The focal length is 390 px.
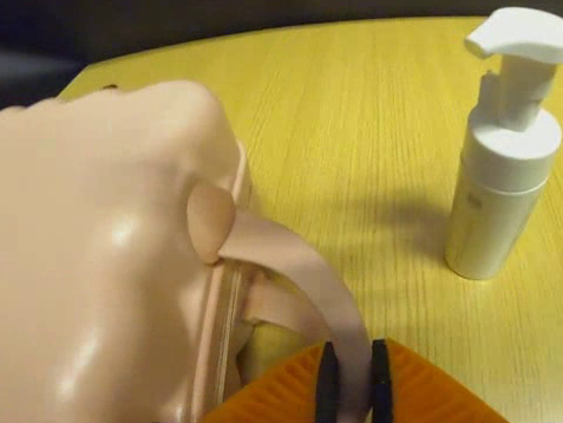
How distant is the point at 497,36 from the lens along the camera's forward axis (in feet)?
0.301

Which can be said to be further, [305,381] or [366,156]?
[366,156]

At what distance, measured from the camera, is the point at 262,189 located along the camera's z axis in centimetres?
31.7

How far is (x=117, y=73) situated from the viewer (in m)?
0.545

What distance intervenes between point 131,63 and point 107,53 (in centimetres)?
6.2

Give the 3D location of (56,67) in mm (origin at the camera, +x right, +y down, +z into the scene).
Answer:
(-456, -286, 594)

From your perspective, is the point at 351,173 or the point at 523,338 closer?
the point at 523,338

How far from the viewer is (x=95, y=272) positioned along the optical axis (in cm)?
13.1

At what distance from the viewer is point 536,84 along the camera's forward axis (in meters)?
0.105

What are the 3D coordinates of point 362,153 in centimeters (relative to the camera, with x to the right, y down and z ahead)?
(6.8, -5.6, 31.5)

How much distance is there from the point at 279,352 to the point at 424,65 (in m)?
0.357

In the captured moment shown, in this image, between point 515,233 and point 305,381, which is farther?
point 515,233

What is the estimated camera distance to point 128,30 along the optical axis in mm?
507

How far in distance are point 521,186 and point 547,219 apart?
12.3cm

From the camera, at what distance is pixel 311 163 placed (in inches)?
12.68

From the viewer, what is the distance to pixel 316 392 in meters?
0.105

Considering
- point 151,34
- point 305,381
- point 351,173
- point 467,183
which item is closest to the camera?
point 305,381

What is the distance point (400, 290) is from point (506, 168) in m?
0.125

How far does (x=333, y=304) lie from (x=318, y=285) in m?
0.010

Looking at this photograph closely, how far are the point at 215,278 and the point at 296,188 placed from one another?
161mm

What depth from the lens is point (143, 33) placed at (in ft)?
1.687

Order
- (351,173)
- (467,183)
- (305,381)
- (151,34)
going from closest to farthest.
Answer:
(305,381), (467,183), (351,173), (151,34)

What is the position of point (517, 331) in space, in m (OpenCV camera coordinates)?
(0.137, 0.088, 0.190)
